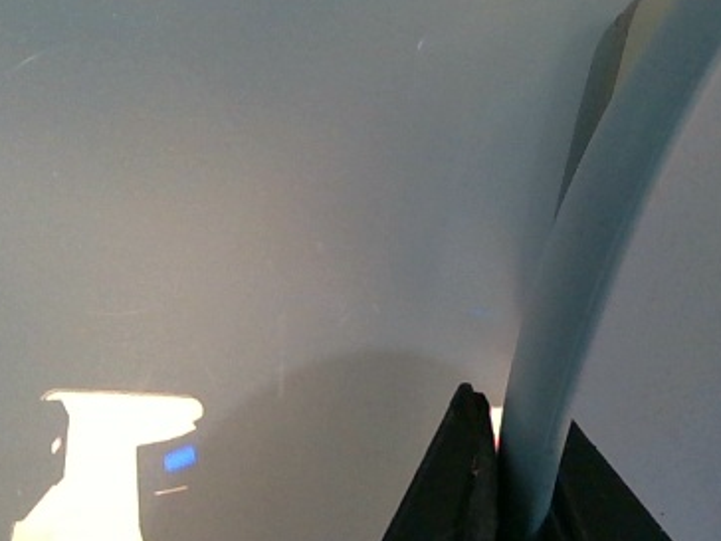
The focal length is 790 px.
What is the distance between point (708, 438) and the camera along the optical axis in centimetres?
13.0

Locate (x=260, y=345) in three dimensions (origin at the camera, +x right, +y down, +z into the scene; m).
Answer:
(-0.042, 0.032, 0.346)

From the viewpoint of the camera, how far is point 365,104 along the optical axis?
360 millimetres

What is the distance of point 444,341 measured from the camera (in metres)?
0.397

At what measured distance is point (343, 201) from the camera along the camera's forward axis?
0.359 metres

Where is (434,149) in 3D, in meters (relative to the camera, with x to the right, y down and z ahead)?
(0.036, -0.059, 0.381)

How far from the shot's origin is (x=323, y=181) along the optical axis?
1.159ft

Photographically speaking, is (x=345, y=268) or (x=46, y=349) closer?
(x=46, y=349)

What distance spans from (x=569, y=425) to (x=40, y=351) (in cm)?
25.8

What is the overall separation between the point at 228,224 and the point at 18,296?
83 millimetres

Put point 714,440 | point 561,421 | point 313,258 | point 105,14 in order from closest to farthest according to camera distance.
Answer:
point 561,421, point 714,440, point 105,14, point 313,258

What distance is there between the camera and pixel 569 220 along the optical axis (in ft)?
0.272

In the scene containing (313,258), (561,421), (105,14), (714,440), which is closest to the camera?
(561,421)

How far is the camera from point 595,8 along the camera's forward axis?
42.2cm

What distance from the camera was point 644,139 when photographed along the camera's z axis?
7.6 centimetres

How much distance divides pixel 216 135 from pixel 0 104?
7.9 centimetres

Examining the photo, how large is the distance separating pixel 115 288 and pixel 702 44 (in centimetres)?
27.1

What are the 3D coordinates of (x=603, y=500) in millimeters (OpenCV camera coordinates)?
(24, 23, 78)

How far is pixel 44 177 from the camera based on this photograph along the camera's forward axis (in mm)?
294

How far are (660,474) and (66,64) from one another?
0.252 metres

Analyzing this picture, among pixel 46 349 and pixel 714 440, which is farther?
pixel 46 349

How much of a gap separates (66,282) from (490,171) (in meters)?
0.207

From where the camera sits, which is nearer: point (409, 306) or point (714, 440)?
point (714, 440)
